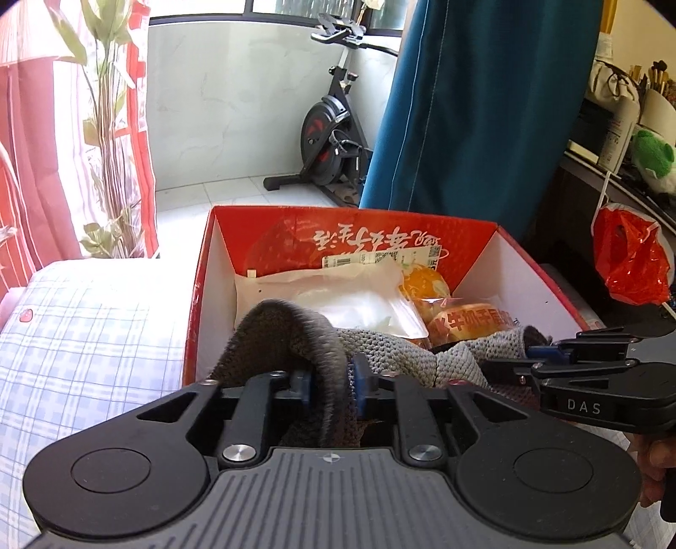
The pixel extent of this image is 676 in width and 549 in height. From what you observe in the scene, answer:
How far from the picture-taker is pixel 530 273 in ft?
0.909

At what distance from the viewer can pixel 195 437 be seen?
0.067 meters

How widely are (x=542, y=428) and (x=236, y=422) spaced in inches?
3.03

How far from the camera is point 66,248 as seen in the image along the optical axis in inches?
15.97

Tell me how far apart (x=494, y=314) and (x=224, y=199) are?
64.29 inches

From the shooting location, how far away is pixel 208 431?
74 millimetres

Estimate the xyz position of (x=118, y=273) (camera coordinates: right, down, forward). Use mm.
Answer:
(-287, -16, 352)

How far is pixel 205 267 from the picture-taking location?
0.197 m

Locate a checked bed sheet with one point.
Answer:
[85, 338]

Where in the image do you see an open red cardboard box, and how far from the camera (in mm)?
[537, 275], 269 mm

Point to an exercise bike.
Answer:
(334, 139)

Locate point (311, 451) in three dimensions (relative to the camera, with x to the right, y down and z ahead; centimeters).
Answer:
(-0.5, 3.5, 6.1)

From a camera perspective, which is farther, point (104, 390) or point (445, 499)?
point (104, 390)

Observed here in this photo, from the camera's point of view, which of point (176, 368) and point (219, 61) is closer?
point (176, 368)

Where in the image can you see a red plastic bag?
(630,262)

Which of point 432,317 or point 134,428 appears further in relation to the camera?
point 432,317

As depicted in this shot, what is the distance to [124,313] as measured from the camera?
0.995 feet

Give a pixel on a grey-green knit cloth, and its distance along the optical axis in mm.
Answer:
(393, 351), 162 mm

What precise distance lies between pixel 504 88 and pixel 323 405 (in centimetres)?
43.1

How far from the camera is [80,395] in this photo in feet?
0.702

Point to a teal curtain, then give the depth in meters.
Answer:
[465, 106], 0.338 meters

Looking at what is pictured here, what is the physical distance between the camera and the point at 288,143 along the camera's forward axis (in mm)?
1853

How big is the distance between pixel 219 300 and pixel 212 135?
5.781 ft
